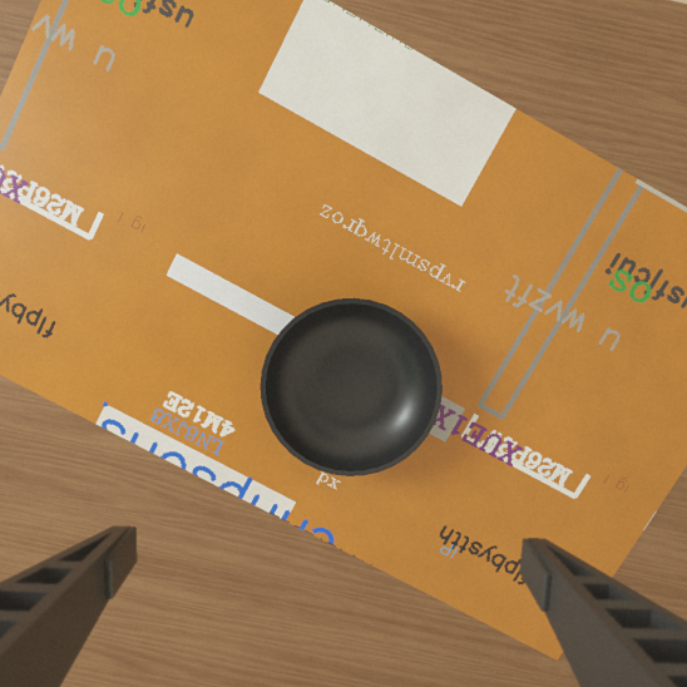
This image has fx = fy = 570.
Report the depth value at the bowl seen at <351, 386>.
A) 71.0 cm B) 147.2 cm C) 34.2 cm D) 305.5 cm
C
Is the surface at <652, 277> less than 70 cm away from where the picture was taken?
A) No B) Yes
B
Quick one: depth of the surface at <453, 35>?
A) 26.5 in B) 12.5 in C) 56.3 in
B
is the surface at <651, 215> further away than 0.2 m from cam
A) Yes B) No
A
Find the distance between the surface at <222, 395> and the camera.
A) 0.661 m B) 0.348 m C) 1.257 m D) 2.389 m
B
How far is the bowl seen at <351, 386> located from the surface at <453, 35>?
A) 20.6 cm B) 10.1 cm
A
